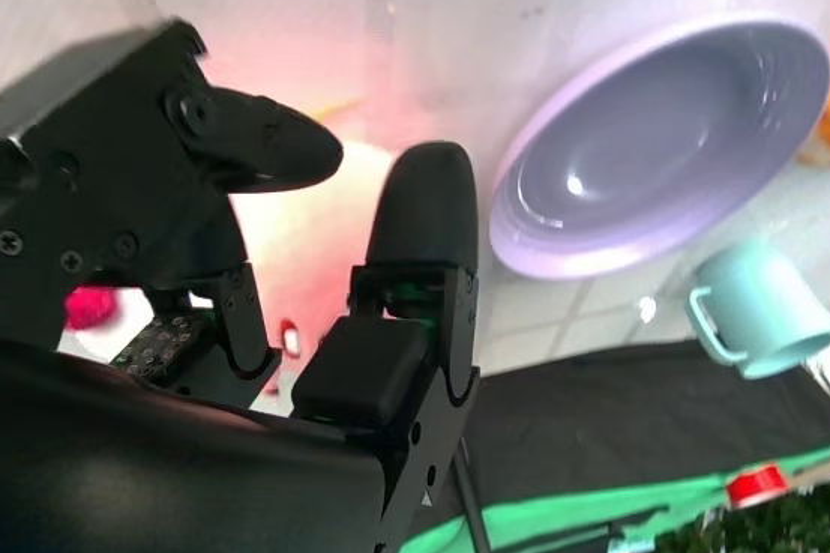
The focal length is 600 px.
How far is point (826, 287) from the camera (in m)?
0.644
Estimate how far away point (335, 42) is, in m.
0.243
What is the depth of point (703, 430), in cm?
95.9
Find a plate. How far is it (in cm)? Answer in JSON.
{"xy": [667, 143], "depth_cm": 35.4}
